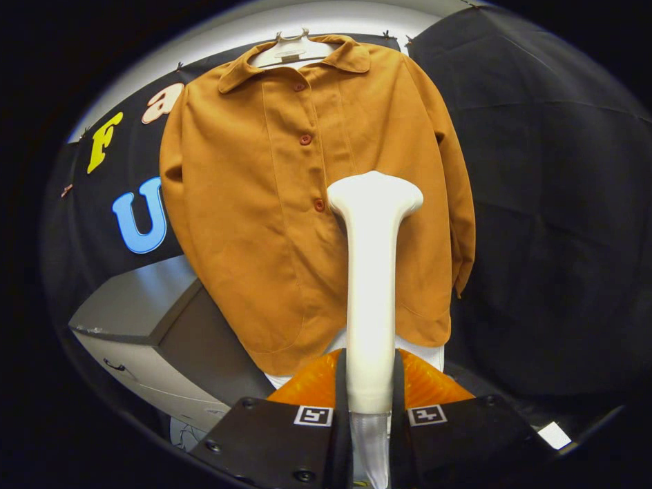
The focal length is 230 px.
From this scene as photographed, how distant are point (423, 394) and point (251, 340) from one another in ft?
0.940

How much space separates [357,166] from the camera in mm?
275

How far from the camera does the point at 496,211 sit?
527 mm

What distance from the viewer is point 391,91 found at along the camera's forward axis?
0.252 m

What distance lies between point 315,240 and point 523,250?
571 millimetres

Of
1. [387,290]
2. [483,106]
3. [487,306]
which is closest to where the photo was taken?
[387,290]

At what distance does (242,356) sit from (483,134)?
0.895m

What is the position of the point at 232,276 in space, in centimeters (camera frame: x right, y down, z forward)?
(-12.6, 4.6, 28.0)

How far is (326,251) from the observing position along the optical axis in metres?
0.283

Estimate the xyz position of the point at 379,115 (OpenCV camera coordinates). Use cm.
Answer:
(6.3, -20.7, 26.1)

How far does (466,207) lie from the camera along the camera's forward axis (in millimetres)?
295

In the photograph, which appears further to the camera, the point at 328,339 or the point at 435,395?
the point at 328,339

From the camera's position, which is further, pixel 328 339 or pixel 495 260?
pixel 495 260

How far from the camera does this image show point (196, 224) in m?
0.272

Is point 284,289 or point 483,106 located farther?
point 483,106

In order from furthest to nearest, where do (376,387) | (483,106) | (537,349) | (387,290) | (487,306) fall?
(487,306)
(483,106)
(537,349)
(387,290)
(376,387)

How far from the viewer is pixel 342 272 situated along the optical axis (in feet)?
0.926

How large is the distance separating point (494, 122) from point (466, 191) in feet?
1.479

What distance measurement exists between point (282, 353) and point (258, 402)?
266 millimetres

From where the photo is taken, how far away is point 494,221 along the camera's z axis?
21.43 inches

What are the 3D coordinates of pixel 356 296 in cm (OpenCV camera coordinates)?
(1.8, 3.8, 13.9)

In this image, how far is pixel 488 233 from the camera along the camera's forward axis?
576mm

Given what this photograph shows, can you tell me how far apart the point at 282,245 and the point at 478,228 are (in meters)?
0.649
